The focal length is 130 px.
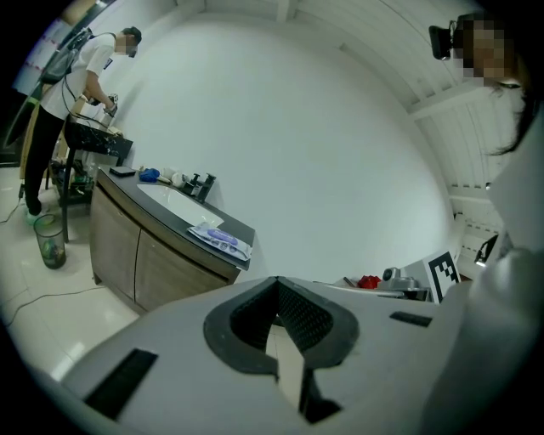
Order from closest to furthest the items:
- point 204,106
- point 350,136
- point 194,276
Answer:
point 194,276 < point 204,106 < point 350,136

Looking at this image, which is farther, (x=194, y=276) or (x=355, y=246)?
(x=355, y=246)

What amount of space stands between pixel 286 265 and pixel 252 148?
877 millimetres

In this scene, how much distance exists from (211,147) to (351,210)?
3.684 feet

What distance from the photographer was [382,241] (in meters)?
1.01

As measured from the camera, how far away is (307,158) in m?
0.82

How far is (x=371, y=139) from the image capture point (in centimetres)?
83.2

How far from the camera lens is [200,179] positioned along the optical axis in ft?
2.56

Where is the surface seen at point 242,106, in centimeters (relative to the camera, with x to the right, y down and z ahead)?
(-21.5, -76.8, 72.1)

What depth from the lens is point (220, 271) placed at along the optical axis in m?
0.38

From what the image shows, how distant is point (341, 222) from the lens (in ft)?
3.04

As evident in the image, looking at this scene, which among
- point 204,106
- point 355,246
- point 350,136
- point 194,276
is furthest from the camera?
point 355,246

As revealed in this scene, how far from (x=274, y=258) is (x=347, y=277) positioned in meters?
0.73

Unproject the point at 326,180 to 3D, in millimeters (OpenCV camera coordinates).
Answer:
(381, -256, 860)

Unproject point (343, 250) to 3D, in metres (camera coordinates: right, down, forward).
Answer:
(0.586, 0.284, 0.974)

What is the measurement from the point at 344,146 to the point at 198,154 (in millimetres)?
1054

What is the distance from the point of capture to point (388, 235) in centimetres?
100.6

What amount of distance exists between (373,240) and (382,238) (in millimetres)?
119

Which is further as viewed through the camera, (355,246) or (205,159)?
(355,246)

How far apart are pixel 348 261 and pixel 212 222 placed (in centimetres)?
112.6

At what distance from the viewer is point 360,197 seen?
907 millimetres

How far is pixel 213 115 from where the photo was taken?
2.336 feet

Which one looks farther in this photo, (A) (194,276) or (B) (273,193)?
(B) (273,193)
